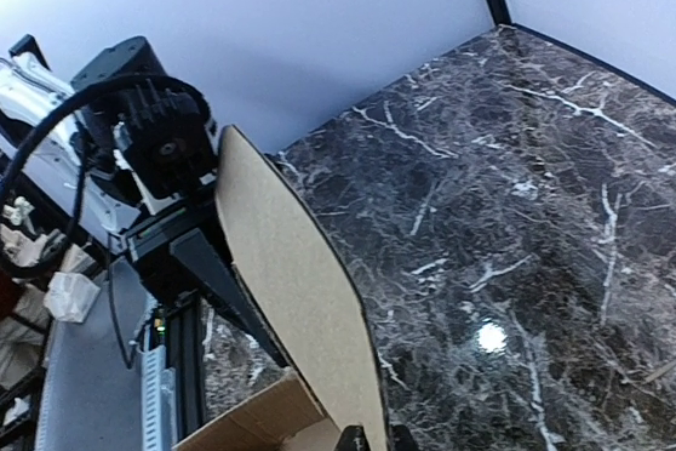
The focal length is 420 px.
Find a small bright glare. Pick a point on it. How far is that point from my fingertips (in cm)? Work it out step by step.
Where the fingertips would meet: at (377, 442), depth ≈ 9.4 cm
Small bright glare: at (491, 334), depth ≈ 36.8 cm
Forward = object depth − fingertip depth = 36.8 − 9.4 = 27.4 cm
Right of the fingertips ≈ 10.6 cm
Down from the fingertips ≈ 4.3 cm
Total distance = √(forward² + right² + down²) = √(27.4² + 10.6² + 4.3²) = 29.7 cm
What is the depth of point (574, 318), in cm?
33.9
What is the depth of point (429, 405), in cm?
34.9
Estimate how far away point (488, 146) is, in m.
0.528
